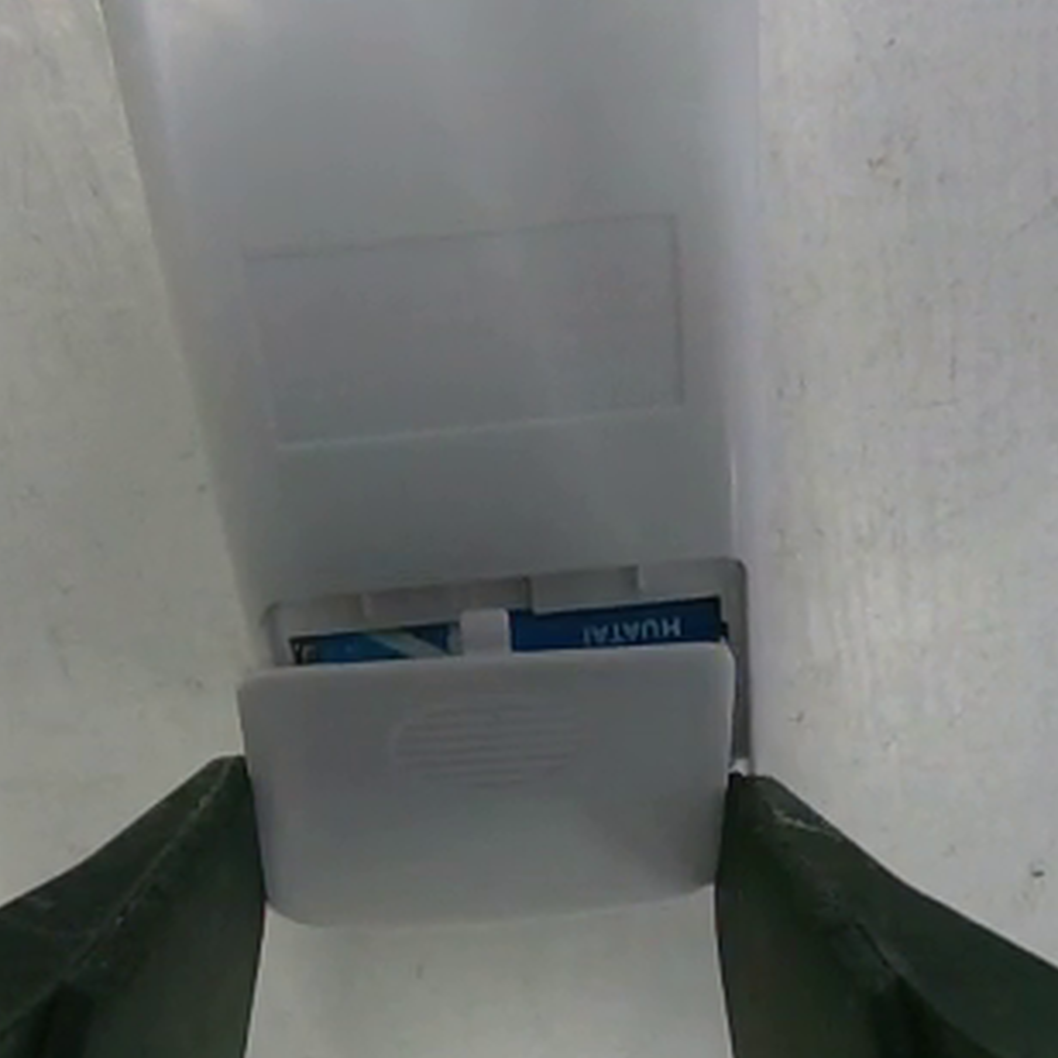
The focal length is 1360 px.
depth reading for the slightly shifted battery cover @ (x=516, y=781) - 14.1 cm
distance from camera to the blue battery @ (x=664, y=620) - 13.8 cm
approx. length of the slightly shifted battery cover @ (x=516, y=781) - 4.9 cm
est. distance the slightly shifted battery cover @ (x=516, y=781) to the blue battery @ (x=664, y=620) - 2.3 cm
